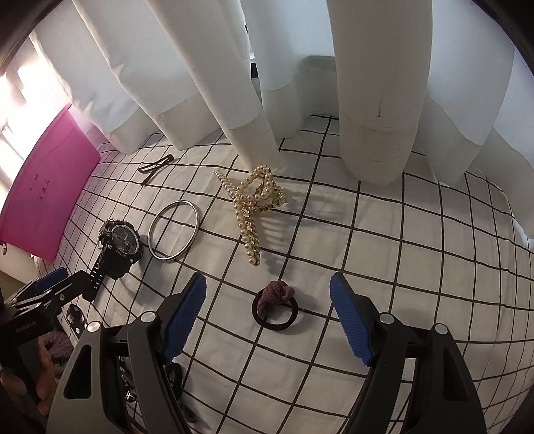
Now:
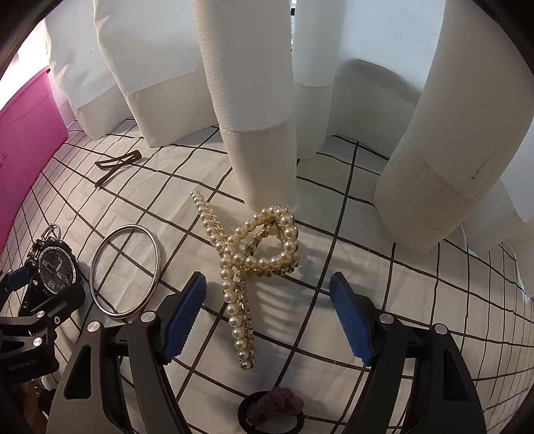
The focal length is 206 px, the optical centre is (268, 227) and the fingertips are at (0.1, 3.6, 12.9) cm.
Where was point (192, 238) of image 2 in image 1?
[218, 200]
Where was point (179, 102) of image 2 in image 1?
[193, 116]
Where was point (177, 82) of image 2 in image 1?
[190, 102]
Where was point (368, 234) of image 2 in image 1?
[337, 177]
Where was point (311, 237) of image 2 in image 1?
[295, 185]
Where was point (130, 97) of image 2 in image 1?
[157, 118]
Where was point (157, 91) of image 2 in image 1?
[176, 110]
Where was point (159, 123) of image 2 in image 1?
[183, 132]
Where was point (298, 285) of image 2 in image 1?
[287, 214]
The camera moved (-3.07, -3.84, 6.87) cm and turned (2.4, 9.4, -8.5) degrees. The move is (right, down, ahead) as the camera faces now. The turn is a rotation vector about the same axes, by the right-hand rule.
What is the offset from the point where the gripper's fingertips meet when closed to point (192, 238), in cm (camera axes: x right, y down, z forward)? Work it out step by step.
Match in image 1: (218, 200)
Lens distortion: small
With the camera's turn undone = (218, 200) rotated by (-2.4, -9.4, 8.5) degrees = (185, 197)
Shift in y = 197 - 238 = -41 px
Pixels from centre = 197 - 227 = -30 px
Depth = (focal length * move down - pixels from centre * move ahead) / shift = (206 * (-3.84) - (-30) * 6.87) / (-41) = (-791.04 - (-206.1)) / (-41) = -584.94 / (-41) = 14.3 cm
Right of the camera ≈ -5.6 cm
Down from the camera ≈ 0.8 cm
From the fingertips = (right, down, depth) - fingertips = (-5.6, 0.8, 14.3) - (0.1, 3.6, 12.9) = (-5.7, -2.8, 1.4) cm
Would closing now pinch that exact spot? no
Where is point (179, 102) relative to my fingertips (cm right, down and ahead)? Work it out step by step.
Match in image 1: (193, 116)
Lens distortion: too large to triangulate
Depth by eye ≈ 16.1 cm
Right of the camera ≈ -8.8 cm
Down from the camera ≈ -12.3 cm
From the fingertips = (right, down, depth) - fingertips = (-8.8, -12.3, 16.1) - (0.1, 3.6, 12.9) = (-8.9, -15.9, 3.2) cm
Would closing now pinch that exact spot? no
